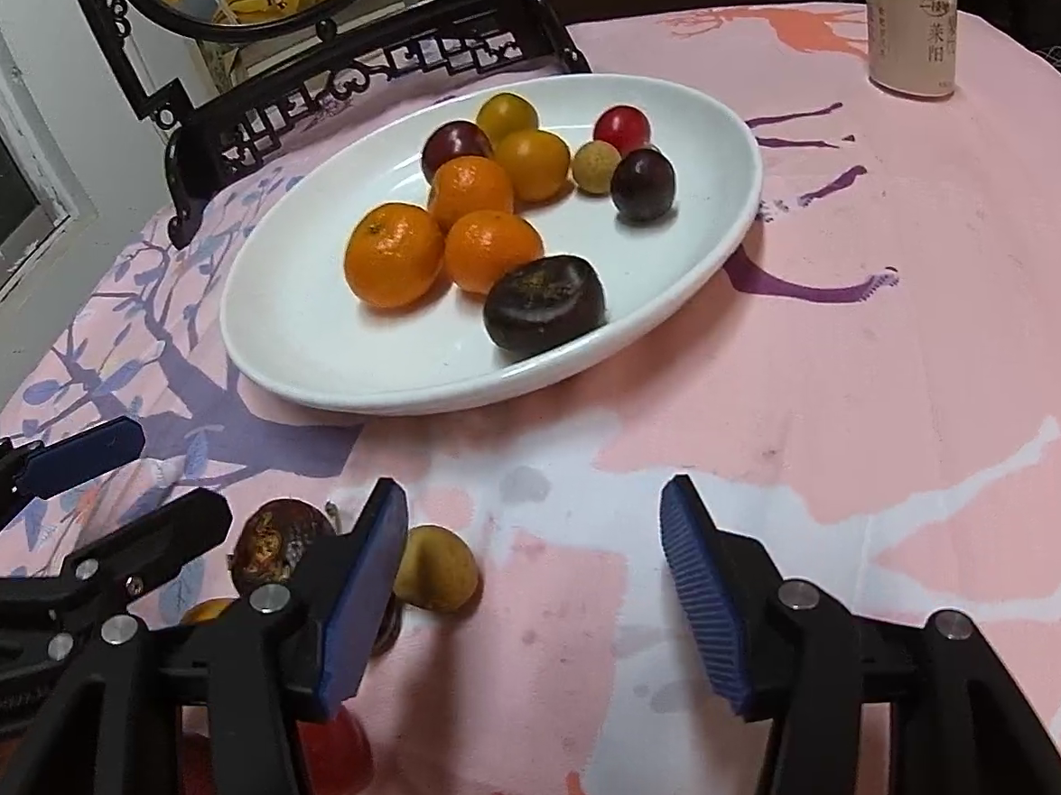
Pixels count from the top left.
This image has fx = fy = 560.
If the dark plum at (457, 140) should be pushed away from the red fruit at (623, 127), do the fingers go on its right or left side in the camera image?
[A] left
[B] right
B
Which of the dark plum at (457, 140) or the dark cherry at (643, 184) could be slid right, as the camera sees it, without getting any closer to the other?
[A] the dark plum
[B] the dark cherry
B
